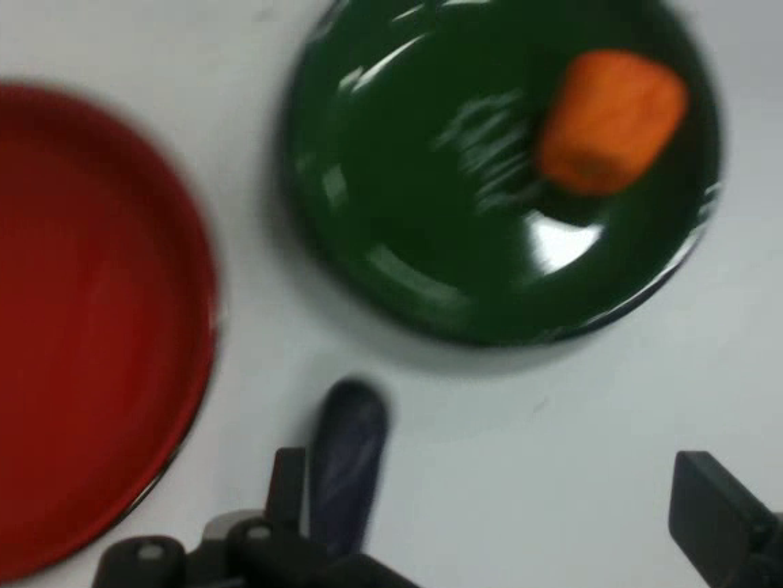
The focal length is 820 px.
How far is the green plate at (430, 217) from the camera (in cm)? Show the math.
Actual size ≈ 22.3 cm
Edges: (282, 173), (721, 173)
Size in the image = 721 − 282 = 439 px
Depth = focal length × actual size ÷ size in the image = 820 × 22.3 ÷ 439 = 41.7 cm
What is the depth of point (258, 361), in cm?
42.2
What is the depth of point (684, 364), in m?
0.423
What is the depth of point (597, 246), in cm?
43.3
